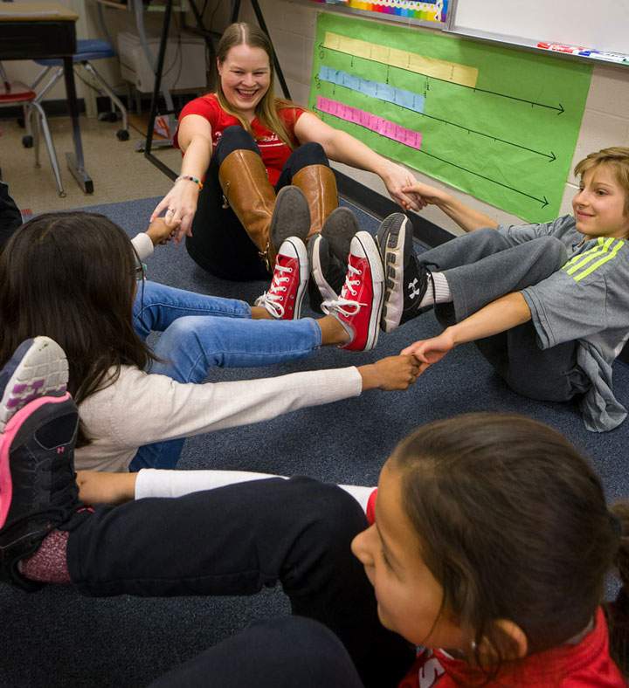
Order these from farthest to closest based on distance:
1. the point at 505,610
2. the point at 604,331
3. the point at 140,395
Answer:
1. the point at 604,331
2. the point at 140,395
3. the point at 505,610

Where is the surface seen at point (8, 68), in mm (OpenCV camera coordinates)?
(-1921, -1729, 3936)

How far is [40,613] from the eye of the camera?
1.09 metres

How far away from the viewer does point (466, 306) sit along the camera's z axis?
58.0 inches

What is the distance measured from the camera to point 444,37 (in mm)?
2285

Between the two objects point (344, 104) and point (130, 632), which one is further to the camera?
point (344, 104)

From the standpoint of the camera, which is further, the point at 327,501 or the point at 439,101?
the point at 439,101

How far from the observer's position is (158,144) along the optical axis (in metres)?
3.70

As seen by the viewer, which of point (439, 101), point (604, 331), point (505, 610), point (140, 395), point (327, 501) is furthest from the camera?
point (439, 101)

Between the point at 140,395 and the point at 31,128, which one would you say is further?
the point at 31,128

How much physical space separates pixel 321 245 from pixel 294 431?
1.55ft

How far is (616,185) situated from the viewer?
56.3 inches

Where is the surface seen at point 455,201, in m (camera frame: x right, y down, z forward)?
(0.40, -0.41, 1.80)

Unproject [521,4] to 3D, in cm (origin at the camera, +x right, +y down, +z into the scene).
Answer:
(64, -105, 194)

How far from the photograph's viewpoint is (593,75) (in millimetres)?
1808

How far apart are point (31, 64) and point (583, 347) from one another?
388 cm

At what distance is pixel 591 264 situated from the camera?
55.8 inches

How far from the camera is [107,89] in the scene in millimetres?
3840

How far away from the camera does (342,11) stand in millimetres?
2773

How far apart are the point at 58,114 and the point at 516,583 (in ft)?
14.6

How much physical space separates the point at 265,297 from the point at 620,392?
1015mm

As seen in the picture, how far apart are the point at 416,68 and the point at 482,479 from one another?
2284mm

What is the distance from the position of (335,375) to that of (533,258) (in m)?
0.60
